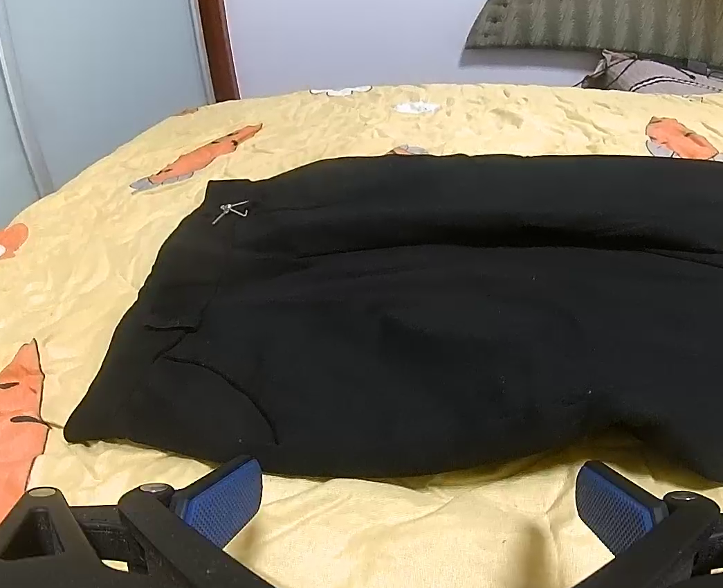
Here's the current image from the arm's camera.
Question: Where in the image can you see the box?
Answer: No box in view, so I can't say.

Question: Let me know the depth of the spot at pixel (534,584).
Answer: 14.9 cm or so.

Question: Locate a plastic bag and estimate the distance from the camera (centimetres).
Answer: This image doesn't seem to have a plastic bag in it.

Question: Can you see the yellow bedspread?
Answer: yes

